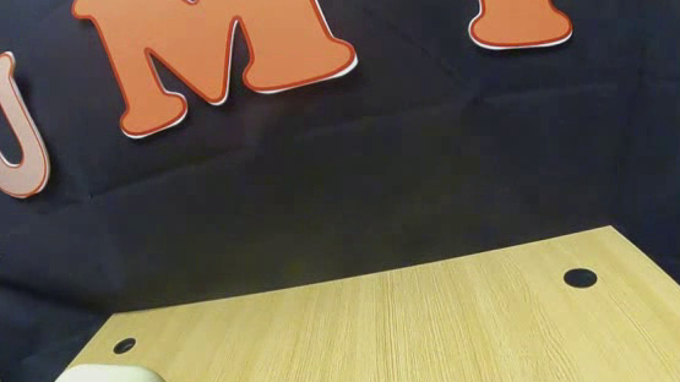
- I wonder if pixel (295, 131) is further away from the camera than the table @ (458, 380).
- yes
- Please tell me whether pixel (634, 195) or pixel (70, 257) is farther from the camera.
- pixel (70, 257)
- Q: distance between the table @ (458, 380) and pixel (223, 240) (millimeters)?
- 460 mm
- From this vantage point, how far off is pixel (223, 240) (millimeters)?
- 659 mm
